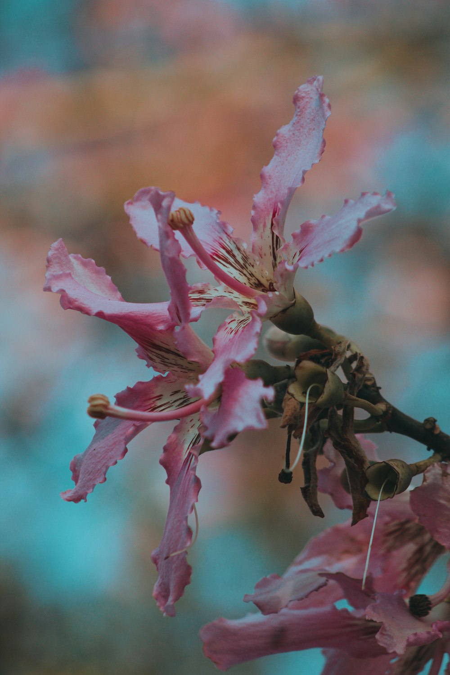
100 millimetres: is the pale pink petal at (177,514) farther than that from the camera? Yes.
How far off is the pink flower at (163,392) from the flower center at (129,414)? ~46 millimetres.
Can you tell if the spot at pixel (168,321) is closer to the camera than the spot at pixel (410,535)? Yes.
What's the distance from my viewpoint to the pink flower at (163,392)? ~367 millimetres.
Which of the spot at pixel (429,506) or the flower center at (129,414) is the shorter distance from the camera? The flower center at (129,414).
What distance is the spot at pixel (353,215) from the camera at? ~333 millimetres.
